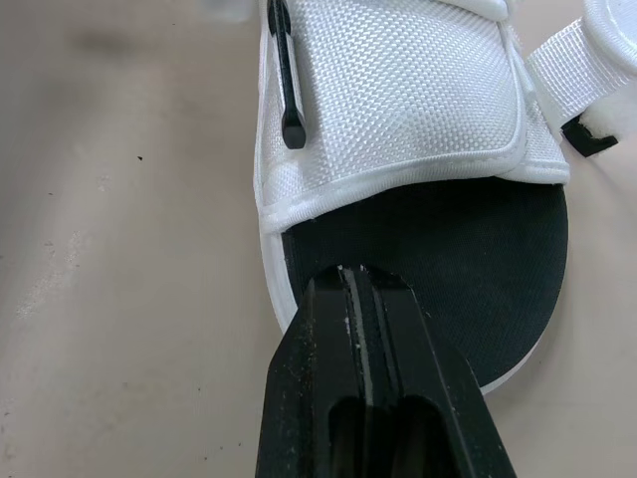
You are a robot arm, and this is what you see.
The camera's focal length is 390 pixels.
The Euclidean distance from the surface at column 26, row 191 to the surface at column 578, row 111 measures 19.0 cm.
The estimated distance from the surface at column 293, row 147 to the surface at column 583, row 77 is 10.9 cm.
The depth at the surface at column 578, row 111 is 13.6 cm.
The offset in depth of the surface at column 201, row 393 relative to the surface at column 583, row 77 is -2.4 cm.
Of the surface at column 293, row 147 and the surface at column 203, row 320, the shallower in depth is the surface at column 293, row 147.
